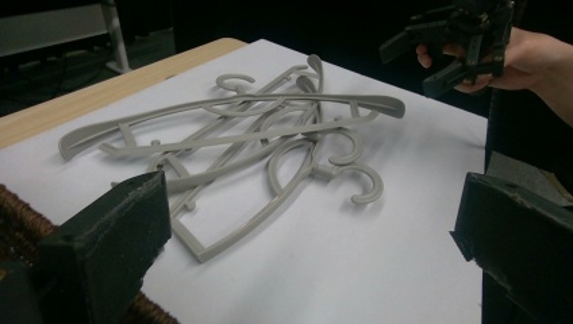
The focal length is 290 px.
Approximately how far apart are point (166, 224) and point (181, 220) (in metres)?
0.217

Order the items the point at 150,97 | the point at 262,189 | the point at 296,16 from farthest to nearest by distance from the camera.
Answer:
the point at 296,16 → the point at 150,97 → the point at 262,189

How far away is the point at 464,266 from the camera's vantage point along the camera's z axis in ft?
0.964

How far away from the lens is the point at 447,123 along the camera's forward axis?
51.0 cm

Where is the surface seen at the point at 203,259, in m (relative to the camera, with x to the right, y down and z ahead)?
(-0.072, 0.087, 0.257)

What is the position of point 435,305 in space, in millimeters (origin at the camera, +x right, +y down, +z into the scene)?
(134, 128, 257)

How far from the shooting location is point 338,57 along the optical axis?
93.6 cm

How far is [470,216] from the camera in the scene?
0.265 ft

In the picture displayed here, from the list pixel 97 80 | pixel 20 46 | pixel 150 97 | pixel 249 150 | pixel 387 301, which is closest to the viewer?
pixel 387 301

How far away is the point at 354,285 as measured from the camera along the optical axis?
261 millimetres

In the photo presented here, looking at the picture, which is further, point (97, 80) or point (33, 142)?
point (97, 80)

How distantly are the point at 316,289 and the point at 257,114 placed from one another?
26.1cm

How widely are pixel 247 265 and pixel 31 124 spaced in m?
0.360

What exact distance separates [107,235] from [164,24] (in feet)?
8.648

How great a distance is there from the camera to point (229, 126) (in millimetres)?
424

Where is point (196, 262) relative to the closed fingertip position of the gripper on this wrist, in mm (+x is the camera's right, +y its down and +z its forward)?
(-89, 82, 144)

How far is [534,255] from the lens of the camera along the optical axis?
65mm

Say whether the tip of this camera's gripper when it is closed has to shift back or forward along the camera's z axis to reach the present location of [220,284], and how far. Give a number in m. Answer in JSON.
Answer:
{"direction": "forward", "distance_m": 0.132}

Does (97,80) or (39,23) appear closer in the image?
(39,23)

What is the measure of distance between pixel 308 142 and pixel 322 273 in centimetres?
18.5

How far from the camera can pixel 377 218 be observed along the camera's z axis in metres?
0.326

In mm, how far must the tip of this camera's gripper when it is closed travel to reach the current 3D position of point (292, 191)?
224

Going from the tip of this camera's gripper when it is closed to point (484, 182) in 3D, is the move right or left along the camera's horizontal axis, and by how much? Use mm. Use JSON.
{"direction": "right", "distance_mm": 42}

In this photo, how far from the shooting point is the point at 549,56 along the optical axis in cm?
34.5

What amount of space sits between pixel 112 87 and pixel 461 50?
1.686 ft

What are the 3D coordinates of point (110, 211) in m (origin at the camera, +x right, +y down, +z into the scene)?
(-0.038, 0.011, 0.063)

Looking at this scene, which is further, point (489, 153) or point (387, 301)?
point (489, 153)
